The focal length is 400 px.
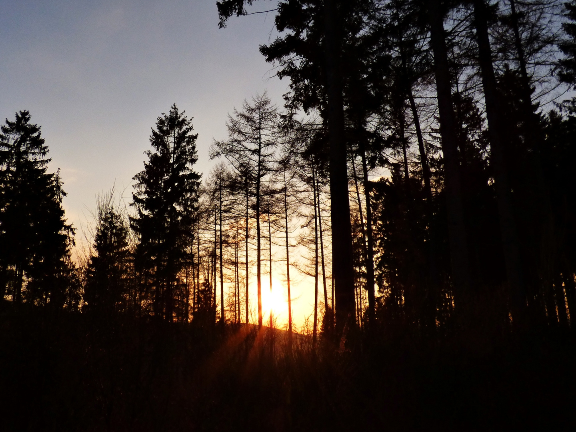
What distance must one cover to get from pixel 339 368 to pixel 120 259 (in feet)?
11.0

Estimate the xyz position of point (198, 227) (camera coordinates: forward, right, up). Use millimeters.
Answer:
(26372, -5923, -778)

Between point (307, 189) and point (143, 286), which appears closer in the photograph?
point (143, 286)

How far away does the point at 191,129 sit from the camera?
27.3m

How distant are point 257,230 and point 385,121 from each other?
10.0 meters

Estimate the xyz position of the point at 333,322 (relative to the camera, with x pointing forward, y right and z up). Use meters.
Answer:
(6.84, 0.75, -1.78)

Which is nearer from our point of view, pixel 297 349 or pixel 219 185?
pixel 297 349

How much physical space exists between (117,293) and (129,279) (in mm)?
346

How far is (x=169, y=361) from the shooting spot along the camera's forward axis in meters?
5.10

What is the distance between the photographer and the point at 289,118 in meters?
14.2

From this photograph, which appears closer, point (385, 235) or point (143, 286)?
point (143, 286)

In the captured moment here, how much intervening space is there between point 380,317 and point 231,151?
15168 mm

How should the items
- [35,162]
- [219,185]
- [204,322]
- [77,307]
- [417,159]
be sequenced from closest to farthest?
[77,307]
[204,322]
[417,159]
[219,185]
[35,162]

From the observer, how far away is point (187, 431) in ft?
14.4

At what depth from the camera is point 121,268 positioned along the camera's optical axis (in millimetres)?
5451

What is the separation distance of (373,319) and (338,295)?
209 cm

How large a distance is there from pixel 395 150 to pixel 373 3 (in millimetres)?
6471

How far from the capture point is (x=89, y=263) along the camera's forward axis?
588 centimetres

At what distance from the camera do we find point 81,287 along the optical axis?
18.3 feet

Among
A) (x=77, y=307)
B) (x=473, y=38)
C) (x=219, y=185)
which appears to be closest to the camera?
(x=77, y=307)

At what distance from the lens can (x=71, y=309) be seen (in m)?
5.48

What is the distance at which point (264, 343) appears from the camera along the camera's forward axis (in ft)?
22.1

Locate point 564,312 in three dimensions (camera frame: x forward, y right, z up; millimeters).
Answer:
(5925, 3775, -1327)
